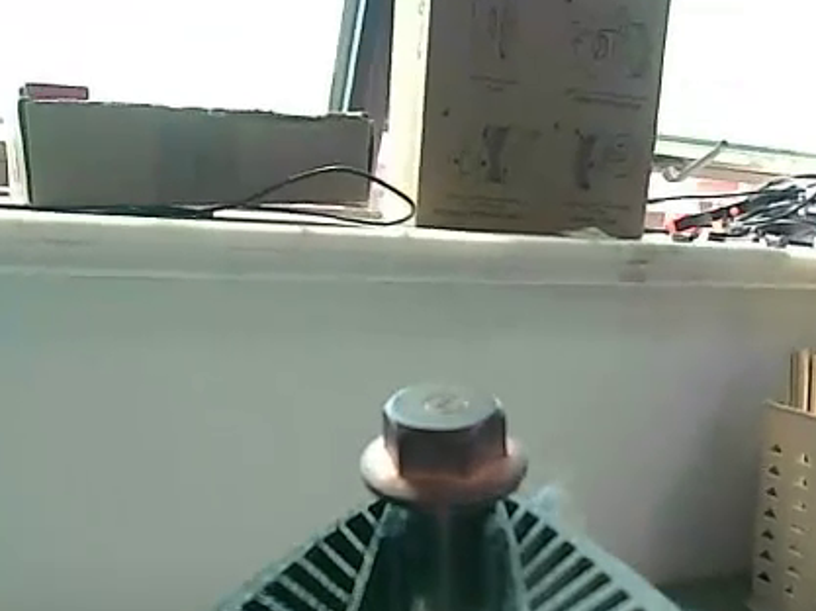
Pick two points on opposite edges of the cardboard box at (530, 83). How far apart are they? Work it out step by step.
Physical size ≈ 19.0 cm
Edges: (391, 72), (659, 95)
Size in pixels = √((659 − 391)² + (95 − 72)²) = 269 px
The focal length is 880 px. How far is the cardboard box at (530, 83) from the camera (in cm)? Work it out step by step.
Depth = focal length × physical size / size in pixels = 880 × 19.0 / 269 = 62.2 cm
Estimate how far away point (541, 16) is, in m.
0.568
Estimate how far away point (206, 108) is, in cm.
45.6
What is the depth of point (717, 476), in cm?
69.2
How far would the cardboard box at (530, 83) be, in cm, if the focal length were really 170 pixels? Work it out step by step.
Depth = focal length × physical size / size in pixels = 170 × 19.0 / 269 = 12.0 cm
